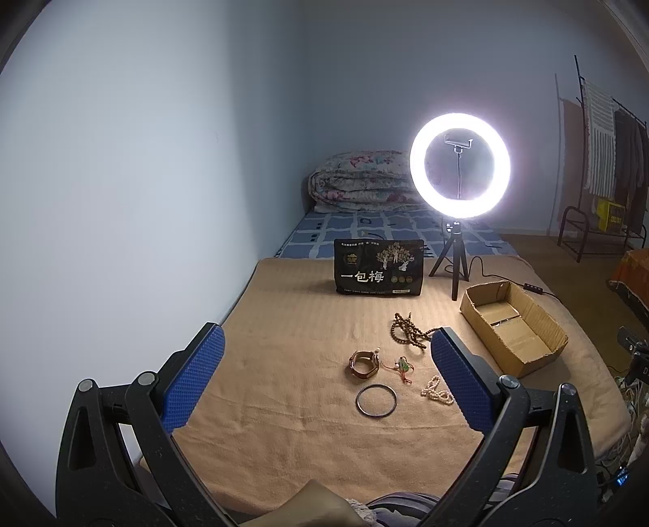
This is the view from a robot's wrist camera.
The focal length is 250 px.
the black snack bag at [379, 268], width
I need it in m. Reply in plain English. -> The width of the black snack bag at [379, 268] is 0.150 meters.
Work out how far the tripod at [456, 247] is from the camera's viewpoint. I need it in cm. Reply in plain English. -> The tripod at [456, 247] lies at roughly 60.5 centimeters from the camera.
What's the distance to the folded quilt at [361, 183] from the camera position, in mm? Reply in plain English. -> The folded quilt at [361, 183] is at a depth of 1328 millimeters.
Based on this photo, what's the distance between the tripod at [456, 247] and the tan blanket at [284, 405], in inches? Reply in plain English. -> The straight-line distance between the tripod at [456, 247] and the tan blanket at [284, 405] is 22.0 inches.
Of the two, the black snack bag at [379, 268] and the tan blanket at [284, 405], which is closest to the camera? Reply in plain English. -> Comparing the black snack bag at [379, 268] with the tan blanket at [284, 405], the nearer to the camera is the tan blanket.
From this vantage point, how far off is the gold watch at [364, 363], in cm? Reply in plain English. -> In camera coordinates, the gold watch at [364, 363] has a depth of 45.8 centimeters.
